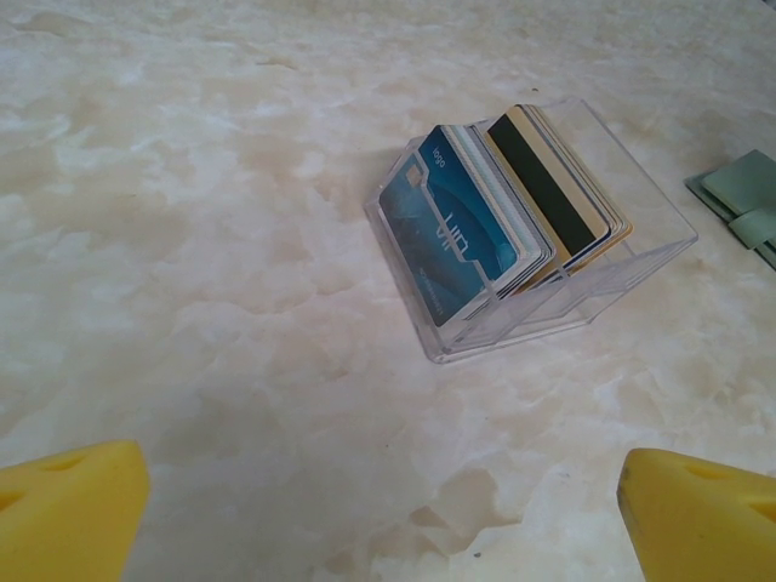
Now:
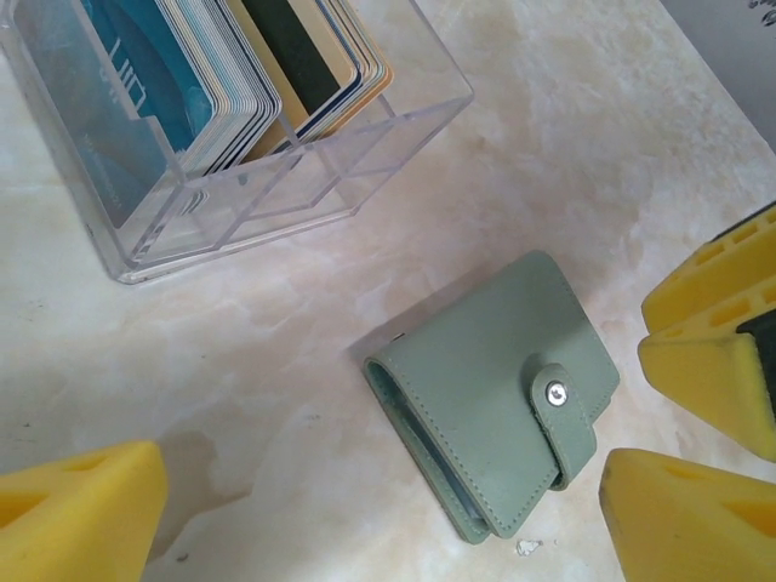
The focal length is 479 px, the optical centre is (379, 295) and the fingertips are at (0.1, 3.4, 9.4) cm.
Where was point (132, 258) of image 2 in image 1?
[447, 346]
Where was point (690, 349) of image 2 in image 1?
out of view
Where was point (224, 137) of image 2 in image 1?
[518, 272]
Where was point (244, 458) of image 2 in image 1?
[516, 495]
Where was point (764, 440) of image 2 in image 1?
out of view
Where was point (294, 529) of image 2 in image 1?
[553, 557]
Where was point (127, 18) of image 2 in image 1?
[459, 202]
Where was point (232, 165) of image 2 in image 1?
[517, 288]
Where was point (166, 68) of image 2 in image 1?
[484, 231]
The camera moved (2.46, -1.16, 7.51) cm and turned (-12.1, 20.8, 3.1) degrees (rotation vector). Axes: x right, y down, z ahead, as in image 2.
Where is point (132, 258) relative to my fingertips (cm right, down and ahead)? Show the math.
In image 1: (447, 346)
Lens distortion: small
With the camera's turn undone = (447, 346) rotated by (12.1, -20.8, -3.1) degrees = (270, 244)
Disparity in x = 270 - 132 = 138 px
Pixels from centre = 270 - 379 = -109 px
Depth = (focal length * move right - pixels from centre * move ahead) / disparity = (479 * 2.46 - (-109) * 7.51) / 138 = (1178.34 - (-818.59)) / 138 = 1996.93 / 138 = 14.5 cm
Right of the camera = (x - centre x) * depth / focal length = (132 - 379) * 14.5 / 479 = -7.5 cm
Down from the camera = (y - centre y) * depth / focal length = (258 - 295) * 14.5 / 479 = -1.1 cm
Offset = (right, down, depth) - fingertips = (-7.5, -1.1, 14.5) - (0.1, 3.4, 9.4) = (-7.6, -4.5, 5.1) cm
If I closed now, would that point be between the fingertips? no
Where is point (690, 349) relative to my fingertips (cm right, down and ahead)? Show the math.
In image 1: out of view, so can't triangulate
Depth: about 12.3 cm
Right of the camera = (x - centre x) * depth / focal length = (690 - 379) * 12.3 / 479 = 8.0 cm
Down from the camera = (y - centre y) * depth / focal length = (349 - 295) * 12.3 / 479 = 1.4 cm
Offset = (right, down, depth) - fingertips = (8.0, 1.4, 12.3) - (0.1, 3.4, 9.4) = (7.9, -2.0, 2.9) cm
If I closed now, would that point be between the fingertips? no
